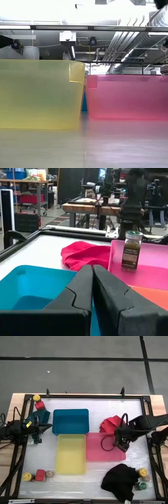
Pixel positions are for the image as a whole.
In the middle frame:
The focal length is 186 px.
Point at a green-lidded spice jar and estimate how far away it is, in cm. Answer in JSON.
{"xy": [131, 250], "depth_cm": 49.4}
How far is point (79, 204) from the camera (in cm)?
194.8
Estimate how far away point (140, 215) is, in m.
0.687
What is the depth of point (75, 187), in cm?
357.5
